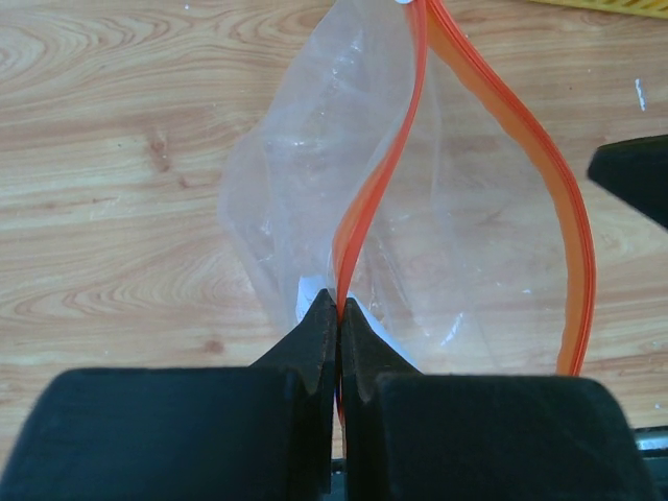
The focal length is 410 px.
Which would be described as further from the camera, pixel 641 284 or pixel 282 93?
pixel 641 284

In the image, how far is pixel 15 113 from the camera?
331 mm

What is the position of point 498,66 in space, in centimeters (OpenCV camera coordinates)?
(13.0, -15.4, 33.2)

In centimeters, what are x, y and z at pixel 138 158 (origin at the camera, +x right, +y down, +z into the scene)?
(-16.8, -8.0, 33.6)

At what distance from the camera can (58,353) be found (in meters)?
0.354

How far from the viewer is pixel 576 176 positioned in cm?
34.3

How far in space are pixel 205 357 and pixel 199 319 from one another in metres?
0.034

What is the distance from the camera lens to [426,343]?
14.05 inches

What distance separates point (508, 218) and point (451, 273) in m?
0.067

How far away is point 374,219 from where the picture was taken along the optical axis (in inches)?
13.57

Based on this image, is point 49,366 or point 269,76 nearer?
point 269,76

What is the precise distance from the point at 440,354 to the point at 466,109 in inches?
8.26

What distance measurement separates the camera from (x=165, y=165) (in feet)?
1.107

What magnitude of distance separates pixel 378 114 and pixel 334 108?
0.036m

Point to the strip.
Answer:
(553, 177)

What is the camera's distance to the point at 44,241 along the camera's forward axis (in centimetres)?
34.3

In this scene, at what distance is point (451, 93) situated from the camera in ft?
1.094
